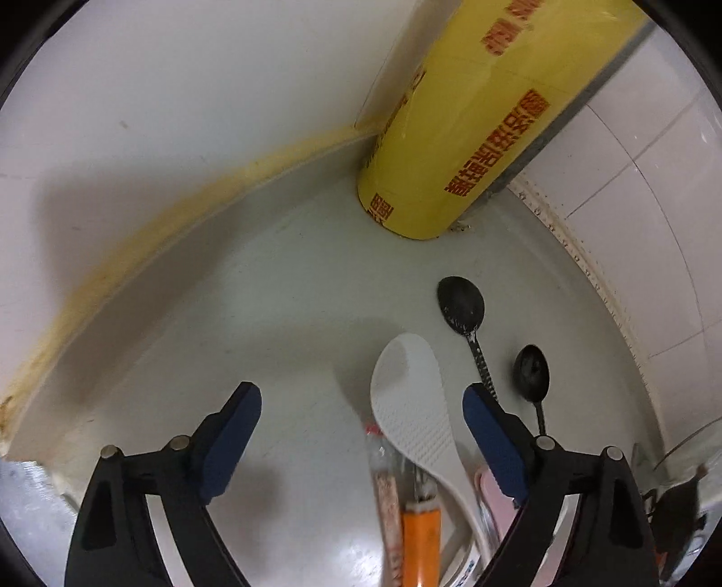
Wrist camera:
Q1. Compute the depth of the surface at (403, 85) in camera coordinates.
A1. 16.1 cm

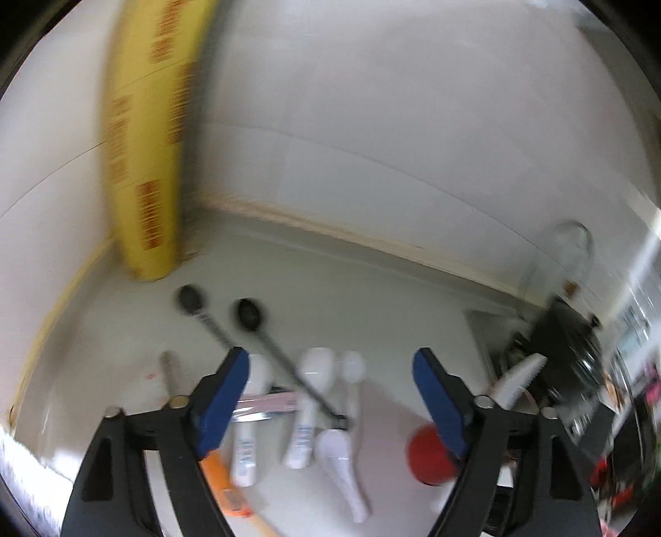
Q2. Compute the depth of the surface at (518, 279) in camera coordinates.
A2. 52.5 cm

